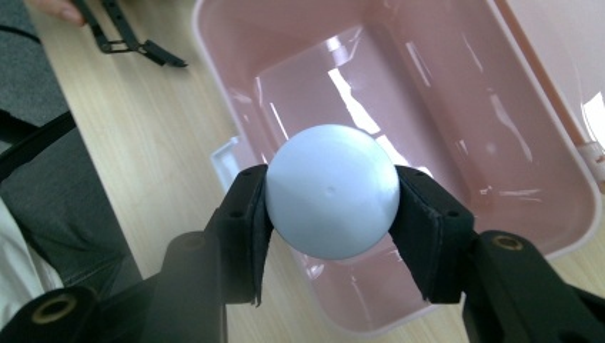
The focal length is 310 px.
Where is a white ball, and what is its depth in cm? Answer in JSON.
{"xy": [333, 180], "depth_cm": 8.3}
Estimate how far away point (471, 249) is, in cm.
7.0
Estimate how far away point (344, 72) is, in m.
0.296
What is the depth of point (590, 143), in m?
0.157
